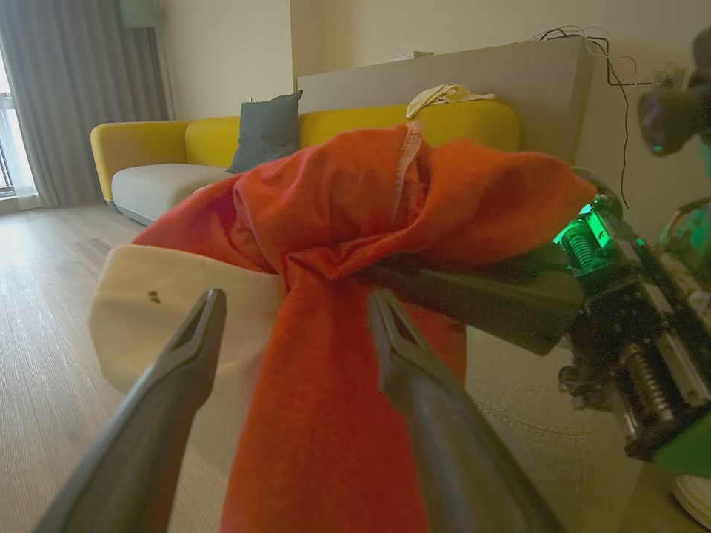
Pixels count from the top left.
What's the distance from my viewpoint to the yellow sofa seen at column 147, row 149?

roughly 240.0 centimetres

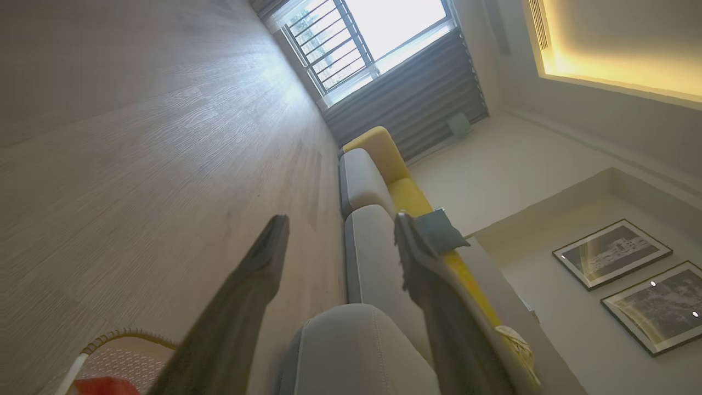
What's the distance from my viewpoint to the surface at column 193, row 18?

roughly 141.2 centimetres

